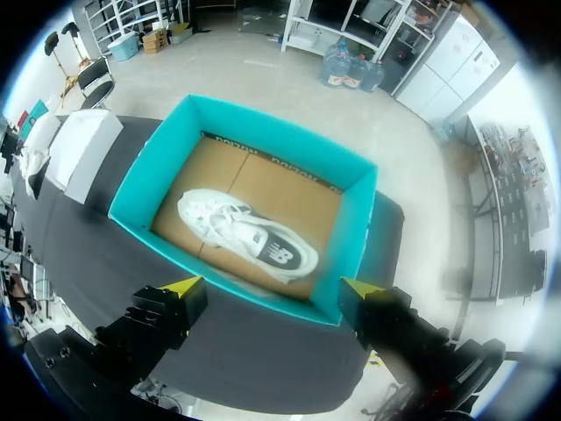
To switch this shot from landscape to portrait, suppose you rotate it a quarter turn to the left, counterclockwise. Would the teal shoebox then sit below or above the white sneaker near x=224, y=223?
above
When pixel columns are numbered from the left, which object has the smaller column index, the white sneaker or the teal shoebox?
the white sneaker
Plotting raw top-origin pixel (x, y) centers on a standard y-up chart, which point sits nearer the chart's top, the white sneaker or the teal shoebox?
the white sneaker
